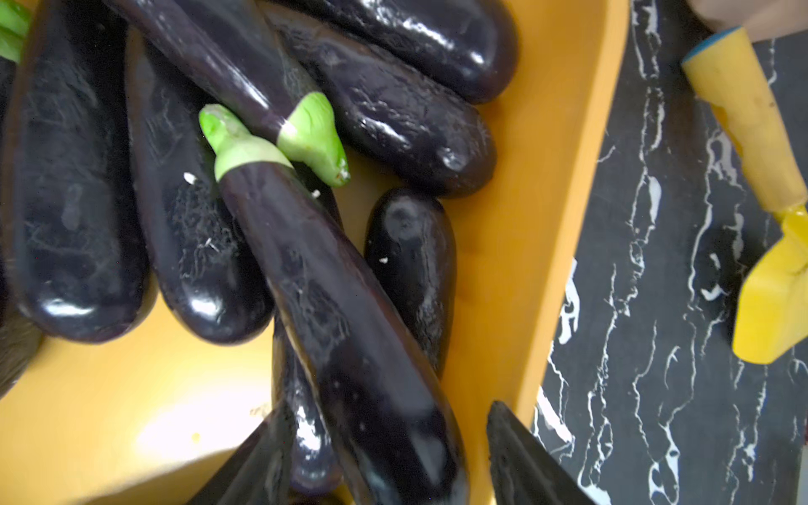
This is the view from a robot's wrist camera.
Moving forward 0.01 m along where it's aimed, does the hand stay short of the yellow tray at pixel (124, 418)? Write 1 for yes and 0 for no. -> 1
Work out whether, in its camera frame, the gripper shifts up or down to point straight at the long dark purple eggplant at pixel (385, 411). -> up
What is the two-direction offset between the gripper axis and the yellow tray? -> left: 0.132 m, down: 0.040 m
